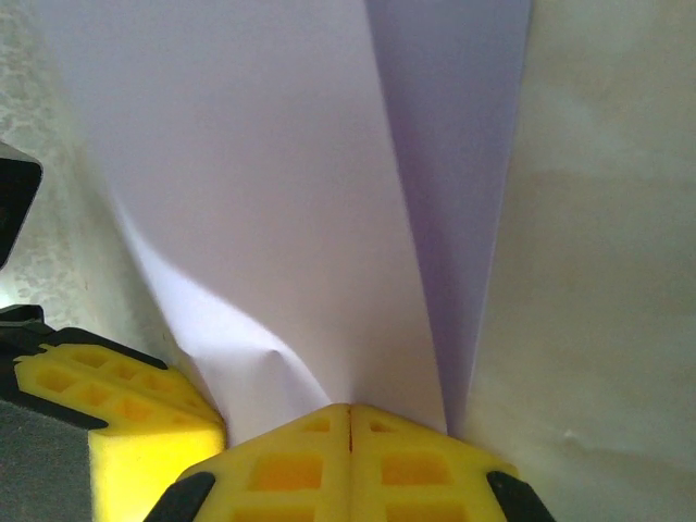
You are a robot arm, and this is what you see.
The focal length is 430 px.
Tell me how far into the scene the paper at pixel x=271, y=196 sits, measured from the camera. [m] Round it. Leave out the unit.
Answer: 0.10
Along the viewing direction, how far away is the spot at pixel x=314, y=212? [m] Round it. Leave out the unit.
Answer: 0.09
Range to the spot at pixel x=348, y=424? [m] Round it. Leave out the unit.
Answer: 0.08
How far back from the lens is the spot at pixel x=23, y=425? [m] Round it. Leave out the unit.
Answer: 0.11
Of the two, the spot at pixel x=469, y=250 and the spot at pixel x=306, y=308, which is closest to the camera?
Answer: spot at pixel x=469, y=250
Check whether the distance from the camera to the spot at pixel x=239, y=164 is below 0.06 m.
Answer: No
